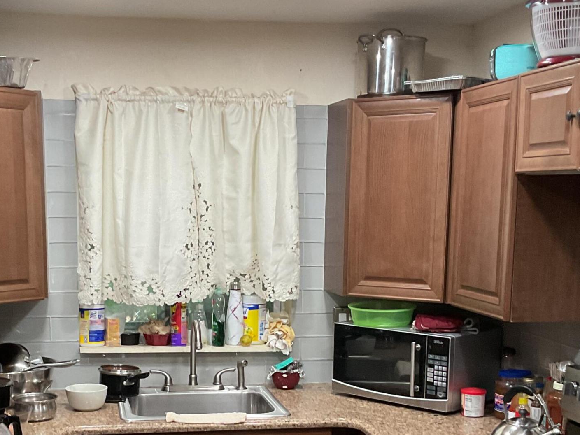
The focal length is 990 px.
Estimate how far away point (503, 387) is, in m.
3.554
